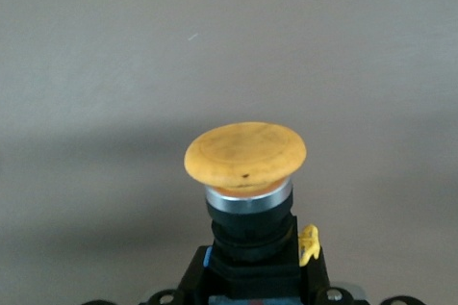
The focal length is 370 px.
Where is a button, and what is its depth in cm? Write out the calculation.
Position in the image: (248, 186)
Endpoints: (184, 164), (305, 156)
Apparent span = √((305 − 184)² + (164 − 156)²) = 121 px
Real span ≈ 4.1 cm
Depth = focal length × real span / apparent span = 370 × 4.1 / 121 = 12.5 cm
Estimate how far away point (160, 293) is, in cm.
11.8
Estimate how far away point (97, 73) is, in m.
0.33
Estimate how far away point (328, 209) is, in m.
0.33
